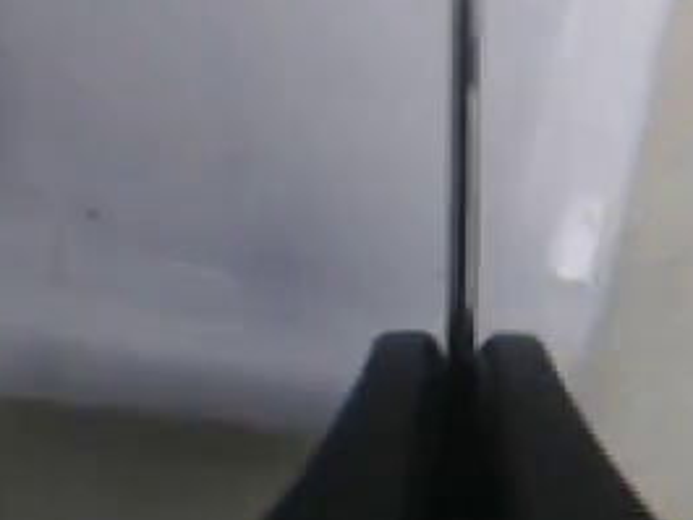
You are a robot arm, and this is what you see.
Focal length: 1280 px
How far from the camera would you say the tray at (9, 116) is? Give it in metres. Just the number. 0.144
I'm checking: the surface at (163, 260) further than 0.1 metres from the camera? Yes
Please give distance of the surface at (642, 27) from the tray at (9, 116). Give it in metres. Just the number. 0.128
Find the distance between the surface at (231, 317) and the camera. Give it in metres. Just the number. 0.173
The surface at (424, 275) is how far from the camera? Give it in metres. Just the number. 0.200
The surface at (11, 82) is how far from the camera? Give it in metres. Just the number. 0.143
